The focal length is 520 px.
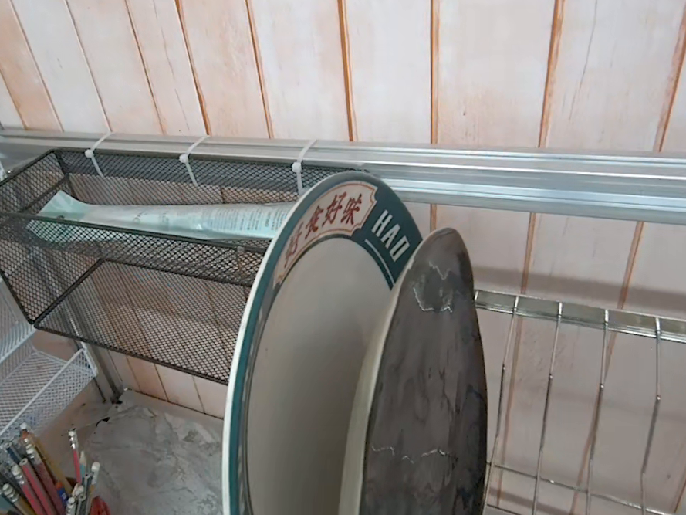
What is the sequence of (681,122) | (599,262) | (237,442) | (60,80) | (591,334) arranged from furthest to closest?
(60,80) > (591,334) > (599,262) > (681,122) > (237,442)

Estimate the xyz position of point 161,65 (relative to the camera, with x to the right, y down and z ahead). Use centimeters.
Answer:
(-16.3, -16.0, 44.9)

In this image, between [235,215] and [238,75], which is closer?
[235,215]

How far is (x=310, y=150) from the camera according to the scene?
0.41 metres

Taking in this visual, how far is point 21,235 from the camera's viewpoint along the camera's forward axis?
1.333 ft

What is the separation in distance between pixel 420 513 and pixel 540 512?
0.45 metres

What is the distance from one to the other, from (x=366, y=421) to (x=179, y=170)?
0.34 metres

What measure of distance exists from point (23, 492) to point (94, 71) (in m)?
0.37

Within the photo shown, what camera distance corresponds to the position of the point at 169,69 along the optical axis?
45.0 centimetres

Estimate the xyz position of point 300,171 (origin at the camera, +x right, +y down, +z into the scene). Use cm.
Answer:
(-3.5, -6.1, 39.3)

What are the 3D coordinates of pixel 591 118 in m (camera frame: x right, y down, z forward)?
(0.160, -0.085, 0.366)

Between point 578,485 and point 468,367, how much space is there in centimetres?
38.5

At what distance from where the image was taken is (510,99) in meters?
0.38

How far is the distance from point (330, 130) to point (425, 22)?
10.7cm

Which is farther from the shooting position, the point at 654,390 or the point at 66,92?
the point at 66,92

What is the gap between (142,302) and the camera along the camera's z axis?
65.4 centimetres

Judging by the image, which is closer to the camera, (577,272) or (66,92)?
(577,272)

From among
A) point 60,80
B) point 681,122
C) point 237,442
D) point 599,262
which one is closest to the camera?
point 237,442

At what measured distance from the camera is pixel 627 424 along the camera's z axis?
1.585 ft

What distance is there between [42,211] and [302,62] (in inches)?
9.68

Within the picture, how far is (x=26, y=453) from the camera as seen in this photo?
0.45m

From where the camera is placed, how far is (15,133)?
53.5cm

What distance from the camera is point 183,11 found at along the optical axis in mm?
418
